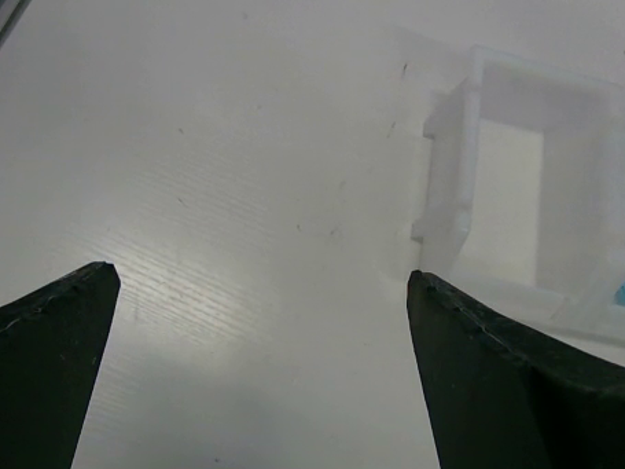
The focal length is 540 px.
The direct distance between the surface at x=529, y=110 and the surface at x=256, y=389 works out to 12.0 inches.
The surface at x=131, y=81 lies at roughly 15.9 inches from the camera.
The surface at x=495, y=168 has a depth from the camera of 18.0 inches.
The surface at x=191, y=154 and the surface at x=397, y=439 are 10.1 inches apart.
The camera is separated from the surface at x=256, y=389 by 14.9 inches.
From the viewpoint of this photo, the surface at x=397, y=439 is 15.5 inches away.
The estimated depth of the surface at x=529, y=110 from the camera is 17.4 inches.
